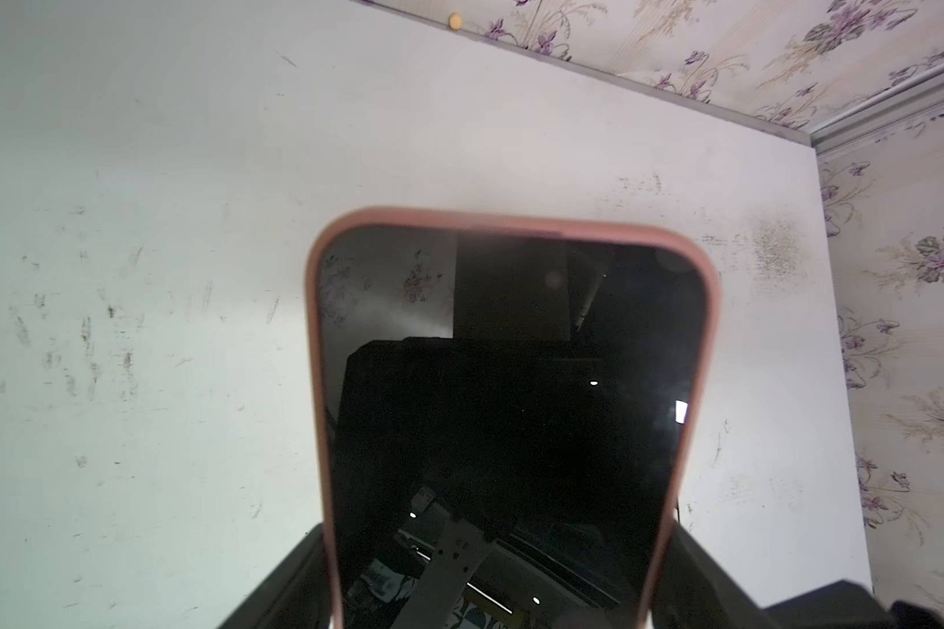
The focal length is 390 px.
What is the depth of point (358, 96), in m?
0.30
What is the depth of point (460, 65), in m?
0.34
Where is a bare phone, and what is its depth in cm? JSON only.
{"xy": [511, 341], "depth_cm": 7.1}
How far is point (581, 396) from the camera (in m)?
0.07
